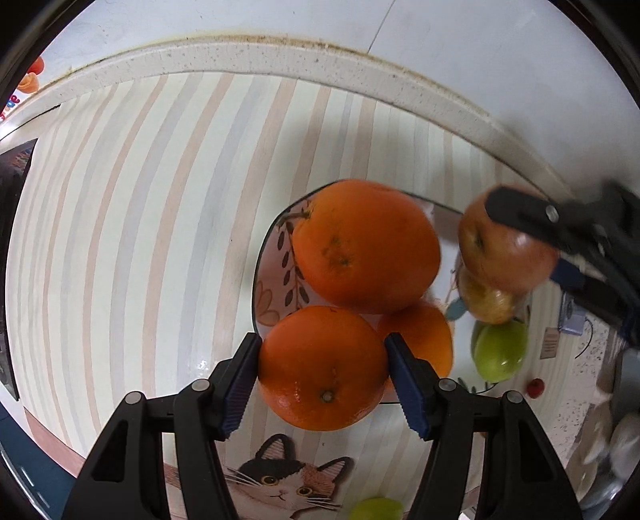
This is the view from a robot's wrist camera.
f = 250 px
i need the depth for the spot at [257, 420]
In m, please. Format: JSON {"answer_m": 0.170}
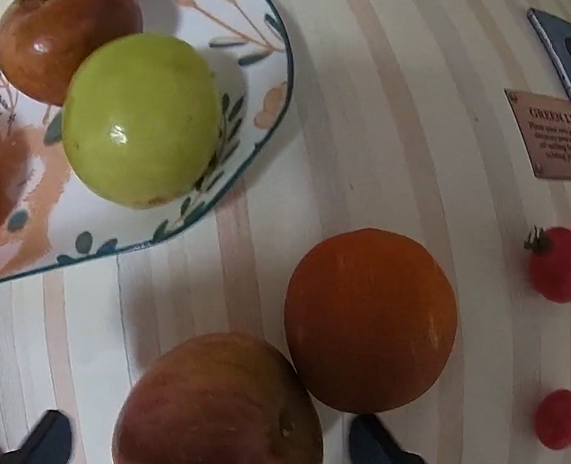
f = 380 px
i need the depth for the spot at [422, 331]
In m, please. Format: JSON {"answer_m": 0.089}
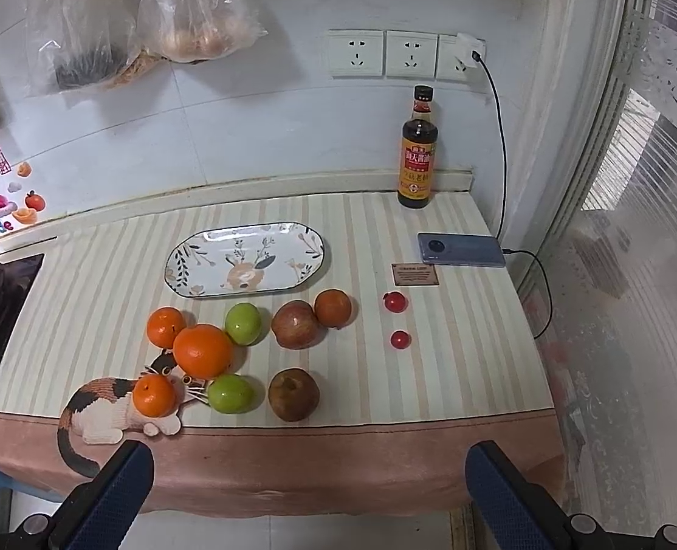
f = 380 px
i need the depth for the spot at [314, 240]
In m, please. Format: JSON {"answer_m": 0.644}
